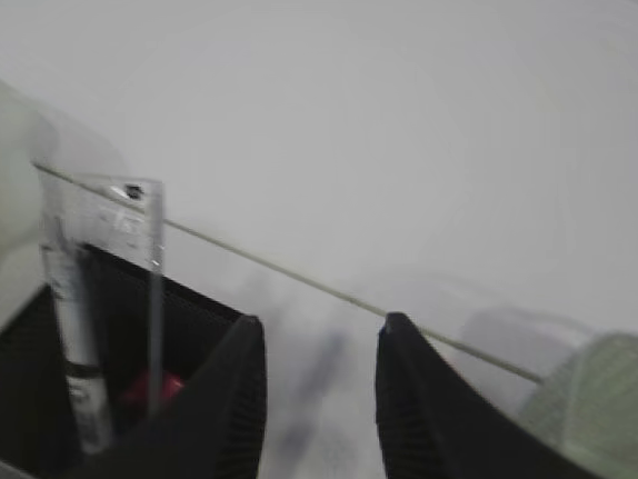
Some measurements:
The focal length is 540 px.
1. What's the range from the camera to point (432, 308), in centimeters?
Its depth is about 34.7 cm.
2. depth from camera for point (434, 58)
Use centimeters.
51.4 cm or so.
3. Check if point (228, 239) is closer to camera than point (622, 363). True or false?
false
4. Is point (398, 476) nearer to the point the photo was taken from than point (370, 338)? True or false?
true
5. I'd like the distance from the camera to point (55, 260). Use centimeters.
The camera is 17.3 cm from point (55, 260).
